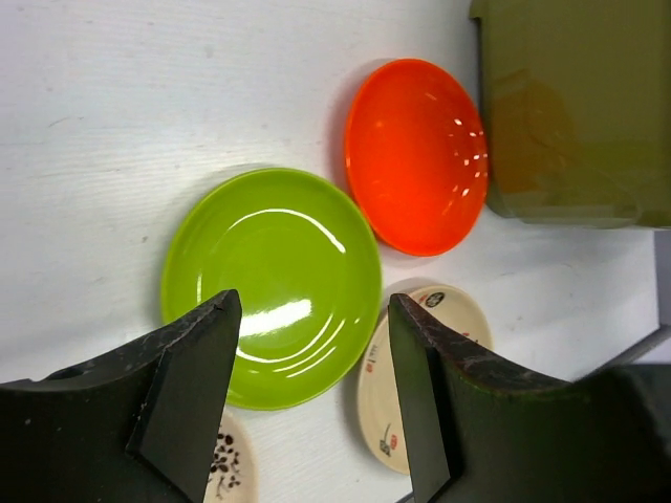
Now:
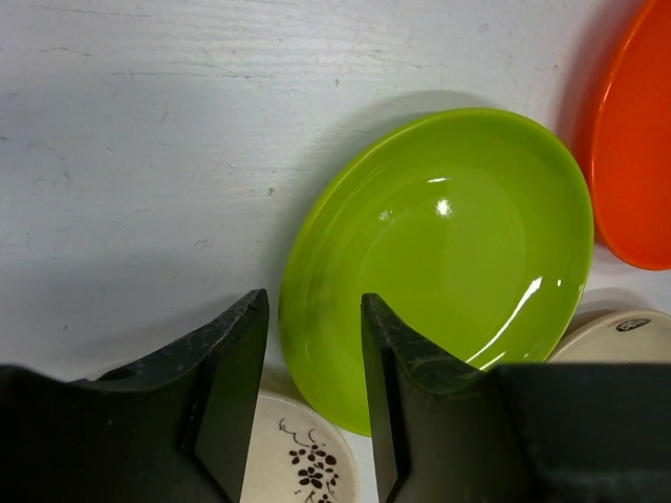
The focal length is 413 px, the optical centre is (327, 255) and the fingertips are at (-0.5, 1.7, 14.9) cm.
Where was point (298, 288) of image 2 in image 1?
[171, 301]
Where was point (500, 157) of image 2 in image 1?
[297, 197]
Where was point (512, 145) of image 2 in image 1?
[301, 188]
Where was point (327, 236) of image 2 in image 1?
[188, 261]
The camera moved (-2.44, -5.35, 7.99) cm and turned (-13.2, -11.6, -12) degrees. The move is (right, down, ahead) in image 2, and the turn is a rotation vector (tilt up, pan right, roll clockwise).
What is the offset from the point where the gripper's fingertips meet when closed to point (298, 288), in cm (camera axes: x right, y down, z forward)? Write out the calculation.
In image 1: (171, 301)
Lens distortion: small
With the camera's turn undone = (171, 301) rotated by (13.2, 11.6, 12) degrees = (264, 182)
Disparity in y = 182 − 288 = -106 px
Pixels from centre = 182 − 255 = -73 px
Depth = (focal length × move down − pixels from centre × move ahead) ÷ disparity = (413 × (-5.35) − (-73) × 7.99) ÷ (-106) = (-2209.55 − (-583.27)) ÷ (-106) = -1626.28 ÷ (-106) = 15.3 cm
Right of the camera = (x − centre x) × depth ÷ focal length = (298 − 327) × 15.3 ÷ 413 = -1.1 cm
Down from the camera = (y − centre y) × depth ÷ focal length = (288 − 255) × 15.3 ÷ 413 = 1.2 cm
Offset = (right, down, depth) − fingertips = (-1.1, 1.2, 15.3) − (-0.5, 1.7, 14.9) = (-0.6, -0.5, 0.4) cm
Between the fingers? maybe
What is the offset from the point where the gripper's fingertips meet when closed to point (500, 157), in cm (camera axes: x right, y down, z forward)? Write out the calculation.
In image 1: (297, 197)
Lens distortion: small
With the camera's turn undone = (297, 197) rotated by (13.2, 11.6, 12) degrees = (406, 98)
Disparity in x = 406 − 500 = -94 px
Pixels from centre = 406 − 327 = 79 px
Depth = (focal length × move right − pixels from centre × move ahead) ÷ disparity = (413 × (-2.44) − 79 × 7.99) ÷ (-94) = (-1007.72 − 631.21) ÷ (-94) = -1638.93 ÷ (-94) = 17.4 cm
Right of the camera = (x − centre x) × depth ÷ focal length = (500 − 327) × 17.4 ÷ 413 = 7.3 cm
Down from the camera = (y − centre y) × depth ÷ focal length = (157 − 255) × 17.4 ÷ 413 = -4.1 cm
Offset = (right, down, depth) − fingertips = (7.3, -4.1, 17.4) − (-0.5, 1.7, 14.9) = (7.8, -5.8, 2.5) cm
Between the fingers? no
